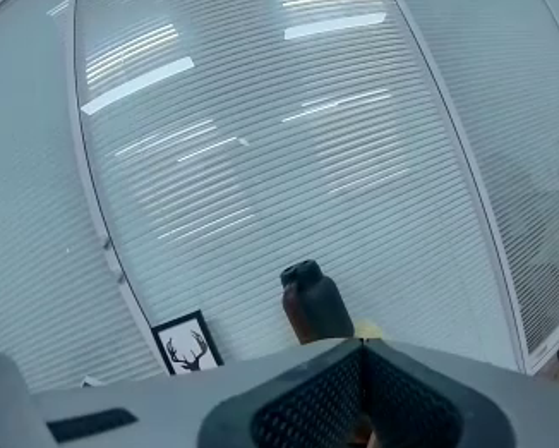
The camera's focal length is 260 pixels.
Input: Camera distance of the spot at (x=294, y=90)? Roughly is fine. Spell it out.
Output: six hundred ninety-eight millimetres
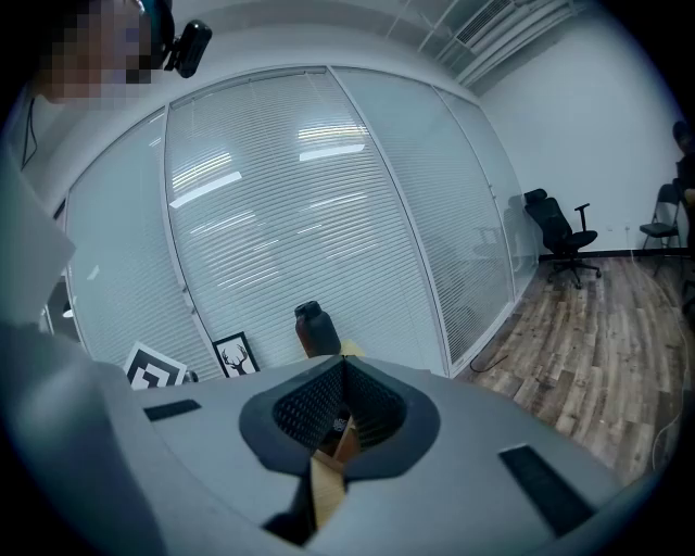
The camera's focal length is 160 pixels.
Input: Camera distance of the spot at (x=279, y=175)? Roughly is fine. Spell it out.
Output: six hundred thirty-two millimetres
